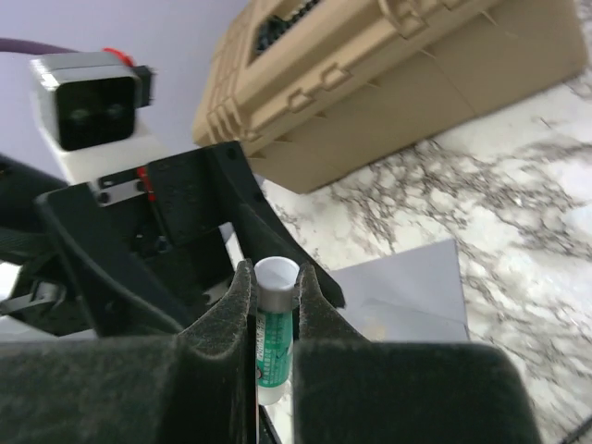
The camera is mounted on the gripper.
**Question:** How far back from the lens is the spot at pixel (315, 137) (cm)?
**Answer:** 46.6cm

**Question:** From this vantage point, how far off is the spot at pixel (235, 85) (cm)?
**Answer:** 43.3cm

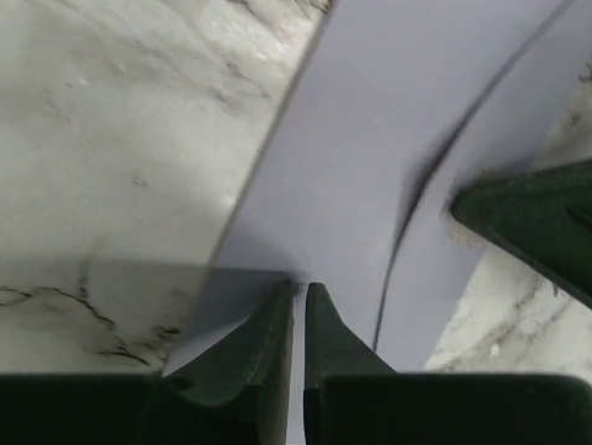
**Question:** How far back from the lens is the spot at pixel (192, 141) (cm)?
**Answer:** 12.5cm

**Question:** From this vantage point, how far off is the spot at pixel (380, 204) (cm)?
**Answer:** 16.0cm

